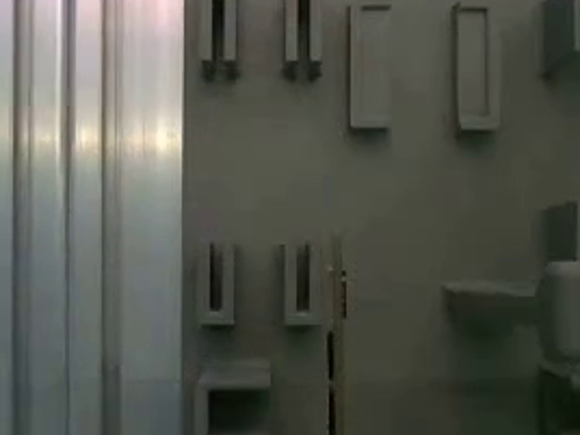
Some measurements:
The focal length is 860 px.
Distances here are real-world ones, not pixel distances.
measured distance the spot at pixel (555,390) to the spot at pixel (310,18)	19.0 centimetres
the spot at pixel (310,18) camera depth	36.6 centimetres
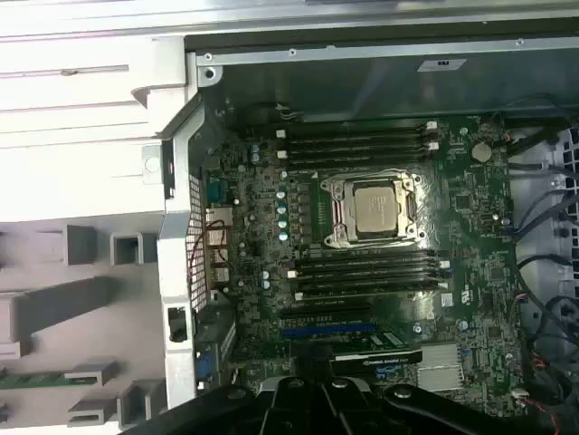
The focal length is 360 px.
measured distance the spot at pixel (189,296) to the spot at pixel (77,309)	16.9 centimetres
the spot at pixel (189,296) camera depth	20.5 centimetres
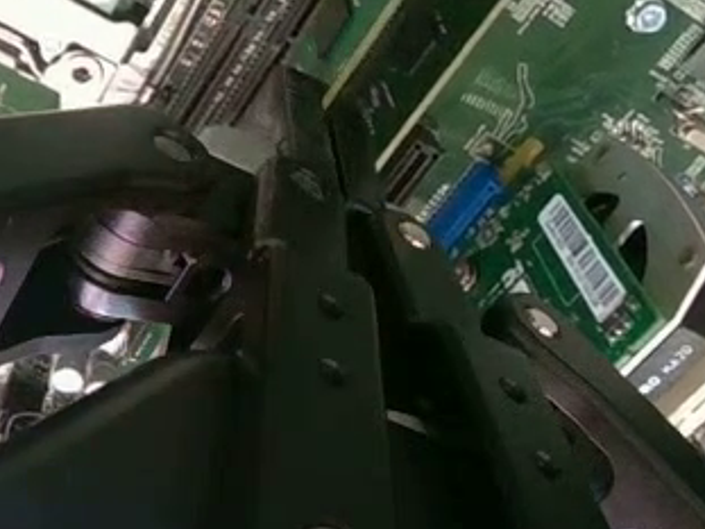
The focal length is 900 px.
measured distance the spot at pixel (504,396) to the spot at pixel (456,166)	11.8 centimetres
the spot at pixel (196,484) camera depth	7.6 centimetres
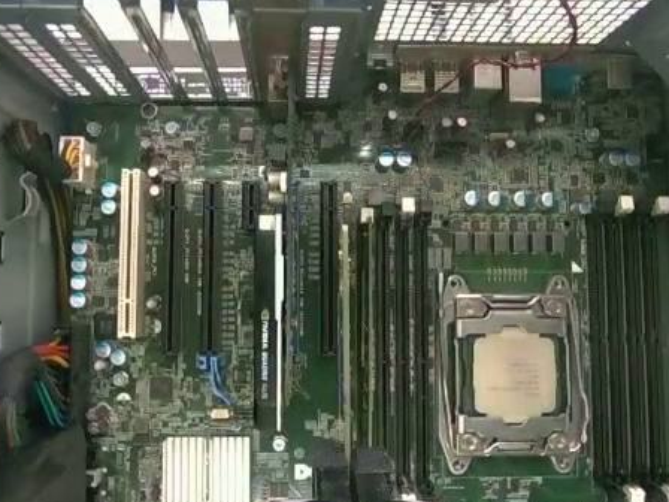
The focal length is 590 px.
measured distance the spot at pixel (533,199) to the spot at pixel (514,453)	13.4 centimetres
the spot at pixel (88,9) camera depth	21.0 centimetres
